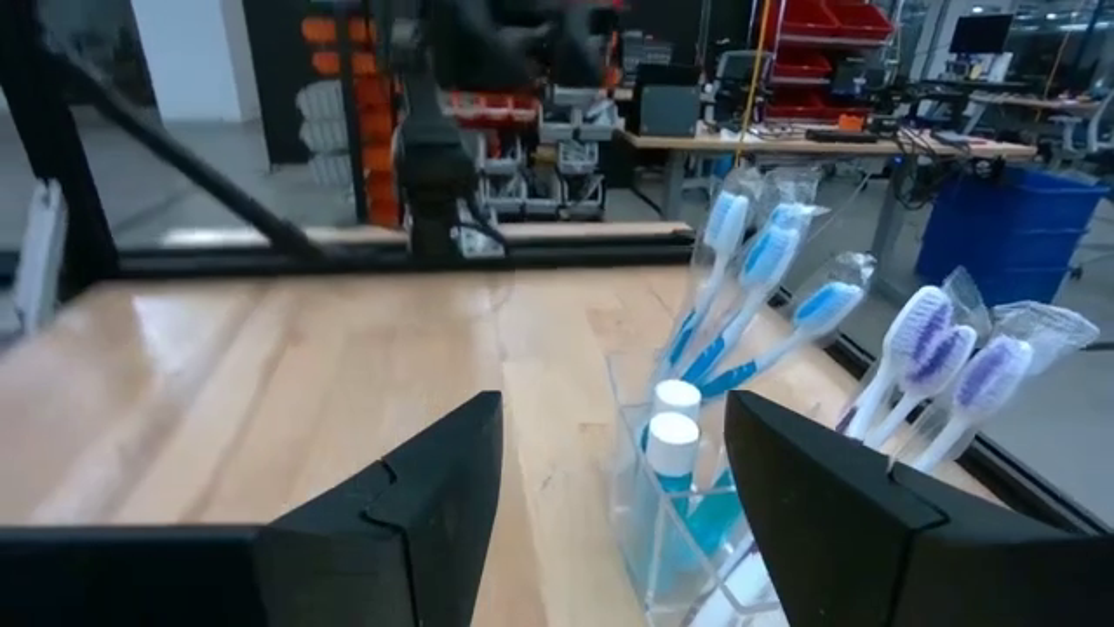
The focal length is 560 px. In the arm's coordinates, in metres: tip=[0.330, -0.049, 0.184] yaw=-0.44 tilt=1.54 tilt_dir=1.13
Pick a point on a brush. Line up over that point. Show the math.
Brush: at (993, 375)
Spot straight below the gripper: below the image
Gap right in the image ≈ 0.138 m
Gap up in the image ≈ 0.074 m
Image right, in the arm's axes = (cos(yaw), sin(yaw)) = (cos(-0.44), sin(-0.44)) = (0.905, -0.426)
Image up, in the arm's axes = (-sin(yaw), cos(yaw)) = (0.426, 0.905)
Move = gap right × image right + gap up × image up = 0.138 × (0.905, -0.426) + 0.074 × (0.426, 0.905) = (0.156, 0.008) m
Target = tip + move = (0.330, -0.049) + (0.156, 0.008) = (0.486, -0.041) m
Length of the move = √(0.156² + 0.008²) = 0.156 m
Lined up before moving (within 0.02 m)? 0.156 ≥ 0.02, so no
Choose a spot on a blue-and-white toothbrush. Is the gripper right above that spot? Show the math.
Blue-and-white toothbrush: at (822, 312)
Spot straight below the gripper: below the image
Gap right in the image ≈ 0.111 m
Gap up in the image ≈ 0.145 m
Image right, in the arm's axes = (cos(yaw), sin(yaw)) = (cos(-0.44), sin(-0.44)) = (0.905, -0.426)
Image up, in the arm's axes = (-sin(yaw), cos(yaw)) = (0.426, 0.905)
Move = gap right × image right + gap up × image up = 0.111 × (0.905, -0.426) + 0.145 × (0.426, 0.905) = (0.162, 0.084) m
Target = tip + move = (0.330, -0.049) + (0.162, 0.084) = (0.492, 0.035) m
Length of the move = √(0.162² + 0.084²) = 0.182 m
Lined up (within 0.02 m)? 0.182 ≥ 0.02, so no
